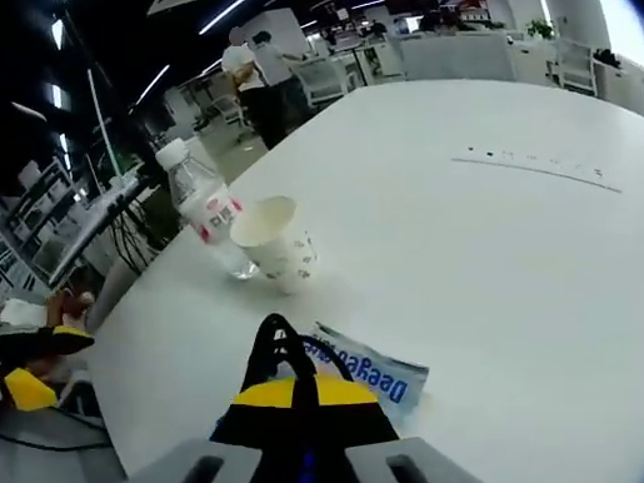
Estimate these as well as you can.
[request] Should the camera swing right or left to bring the bottle at pixel (203, 198) toward the centre of the view?
(A) right (B) left
[reply] (B) left
[request] If arms enter from the left and right edges of the photo and the nearer arm always does the grasp, should the left arm take the bottle at pixel (203, 198)?
(A) yes (B) no
[reply] (A) yes
